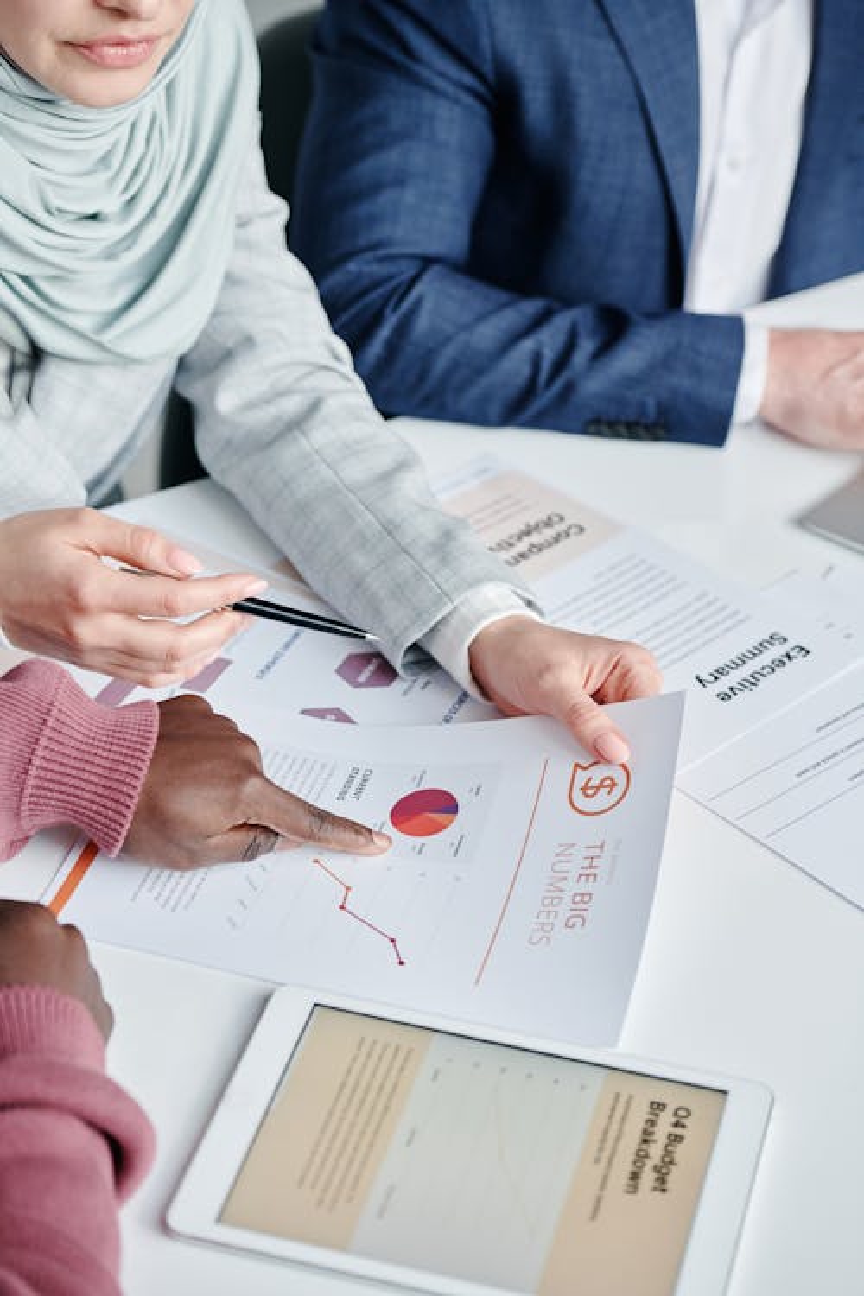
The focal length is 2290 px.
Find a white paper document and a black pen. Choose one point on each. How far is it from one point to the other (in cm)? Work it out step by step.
White paper document: pixel (448, 882), depth ~ 99.9 cm
Black pen: pixel (301, 619), depth ~ 110.6 cm
Offset in the image plane ~ 13.6 cm
Depth offset = 110.6 - 99.9 = 10.7 cm
Distance = sqrt(offset in the image plane**2 + depth offset**2) = sqrt(13.6**2 + 10.7**2) = 17.3 cm
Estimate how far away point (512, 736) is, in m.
1.085
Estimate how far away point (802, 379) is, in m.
1.368
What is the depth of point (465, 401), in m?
1.384
